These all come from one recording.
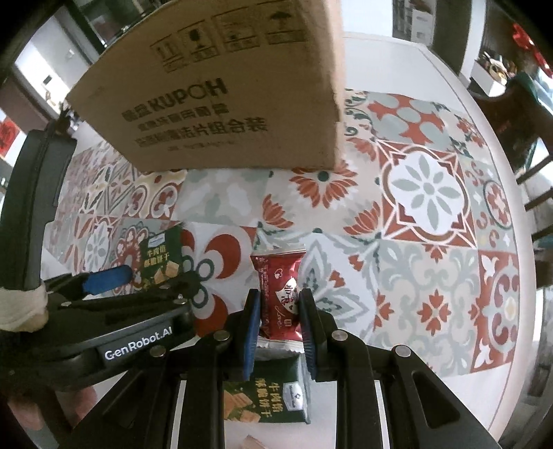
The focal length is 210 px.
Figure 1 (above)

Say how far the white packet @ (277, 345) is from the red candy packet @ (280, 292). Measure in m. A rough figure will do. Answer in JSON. {"estimate_m": 0.04}
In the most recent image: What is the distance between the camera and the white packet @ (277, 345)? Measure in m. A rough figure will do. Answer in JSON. {"estimate_m": 0.12}
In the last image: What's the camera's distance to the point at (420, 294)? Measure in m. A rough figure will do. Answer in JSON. {"estimate_m": 0.12}
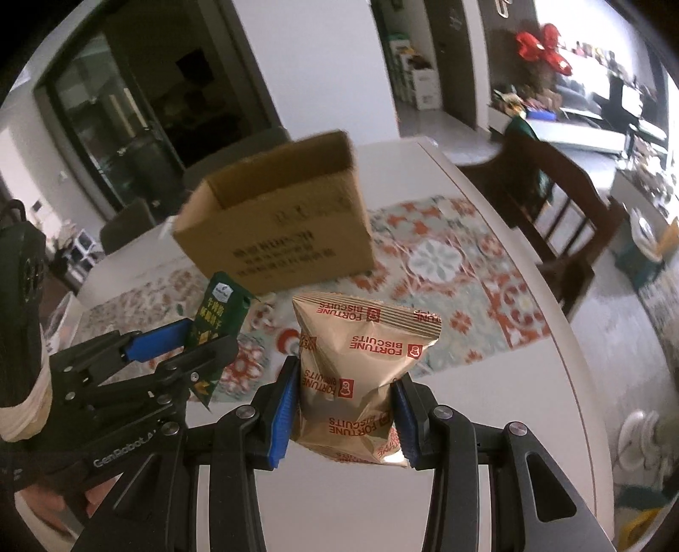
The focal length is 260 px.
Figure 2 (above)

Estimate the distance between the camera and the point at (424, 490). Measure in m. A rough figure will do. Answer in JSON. {"estimate_m": 0.18}
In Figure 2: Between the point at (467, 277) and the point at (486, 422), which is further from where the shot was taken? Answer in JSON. {"estimate": "point at (467, 277)"}
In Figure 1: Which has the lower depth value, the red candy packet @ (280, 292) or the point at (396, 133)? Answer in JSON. {"estimate": "red candy packet @ (280, 292)"}
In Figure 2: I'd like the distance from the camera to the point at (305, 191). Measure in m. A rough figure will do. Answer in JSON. {"estimate_m": 0.24}
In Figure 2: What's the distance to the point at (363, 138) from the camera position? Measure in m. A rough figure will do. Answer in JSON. {"estimate_m": 1.26}
